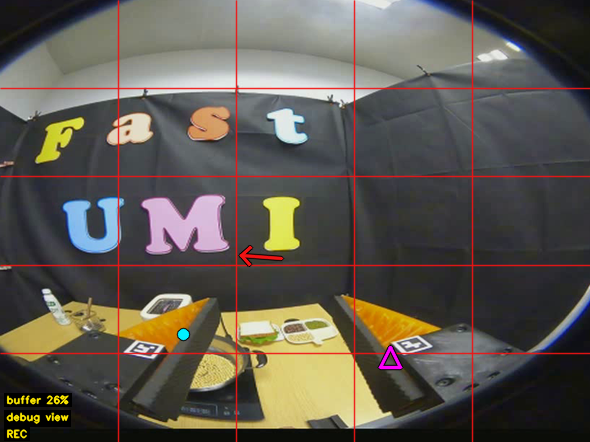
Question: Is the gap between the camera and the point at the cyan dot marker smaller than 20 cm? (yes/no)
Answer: yes

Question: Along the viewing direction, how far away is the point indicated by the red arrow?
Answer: about 91.6 cm

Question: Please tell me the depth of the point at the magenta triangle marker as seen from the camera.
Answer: about 6.5 cm

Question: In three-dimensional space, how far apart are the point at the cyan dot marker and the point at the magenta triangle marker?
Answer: about 9.8 cm

